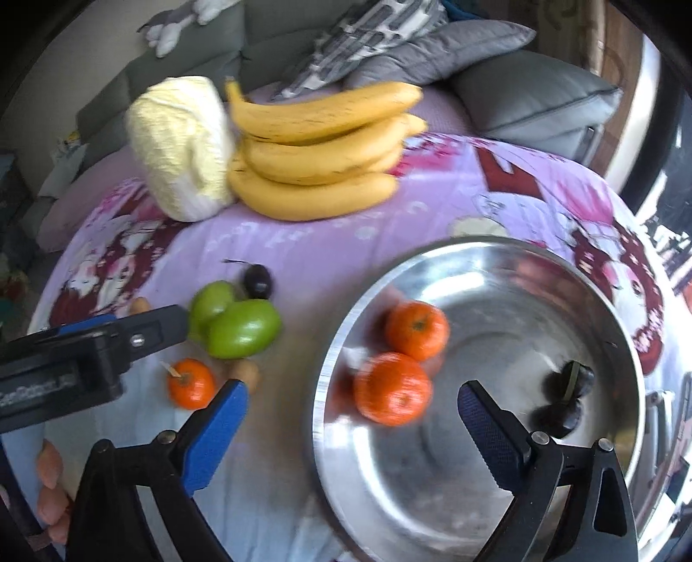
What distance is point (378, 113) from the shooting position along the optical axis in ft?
0.642

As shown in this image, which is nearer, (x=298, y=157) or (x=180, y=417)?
(x=180, y=417)

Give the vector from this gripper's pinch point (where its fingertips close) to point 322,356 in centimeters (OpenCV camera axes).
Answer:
(-1.7, -0.8, 1.4)

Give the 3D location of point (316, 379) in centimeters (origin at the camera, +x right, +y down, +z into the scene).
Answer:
(-1.8, 4.0, 13.7)

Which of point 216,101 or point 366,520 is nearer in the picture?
point 366,520

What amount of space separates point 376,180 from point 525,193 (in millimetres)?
176

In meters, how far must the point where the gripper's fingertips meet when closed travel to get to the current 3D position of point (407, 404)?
0.031

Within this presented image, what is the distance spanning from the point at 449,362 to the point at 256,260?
17.7cm

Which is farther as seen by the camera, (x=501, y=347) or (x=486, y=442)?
(x=501, y=347)

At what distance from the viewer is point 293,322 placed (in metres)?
0.187

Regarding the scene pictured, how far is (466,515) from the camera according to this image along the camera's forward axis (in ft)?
0.364

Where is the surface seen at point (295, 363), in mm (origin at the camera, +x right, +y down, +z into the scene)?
(-37, 39, 172)

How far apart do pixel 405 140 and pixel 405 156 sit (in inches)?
2.07

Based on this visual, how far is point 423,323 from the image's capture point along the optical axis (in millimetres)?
149

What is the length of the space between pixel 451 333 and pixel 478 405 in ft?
0.295

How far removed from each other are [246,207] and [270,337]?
166mm

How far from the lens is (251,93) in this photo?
613 millimetres

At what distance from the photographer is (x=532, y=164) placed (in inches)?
10.54

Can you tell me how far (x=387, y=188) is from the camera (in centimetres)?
23.9

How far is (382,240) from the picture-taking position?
0.700ft

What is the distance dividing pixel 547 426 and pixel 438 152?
0.322m

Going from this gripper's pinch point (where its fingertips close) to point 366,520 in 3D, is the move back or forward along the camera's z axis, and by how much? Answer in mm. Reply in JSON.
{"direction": "back", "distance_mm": 23}

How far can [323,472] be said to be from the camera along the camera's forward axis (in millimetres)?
112

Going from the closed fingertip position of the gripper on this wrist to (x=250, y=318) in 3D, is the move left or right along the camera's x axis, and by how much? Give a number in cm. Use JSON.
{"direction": "left", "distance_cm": 6.5}

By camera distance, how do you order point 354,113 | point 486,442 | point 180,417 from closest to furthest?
point 486,442
point 180,417
point 354,113

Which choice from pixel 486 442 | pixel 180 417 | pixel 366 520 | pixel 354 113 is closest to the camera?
pixel 486 442

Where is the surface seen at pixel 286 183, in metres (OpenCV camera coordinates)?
(-0.060, -0.113, 0.225)
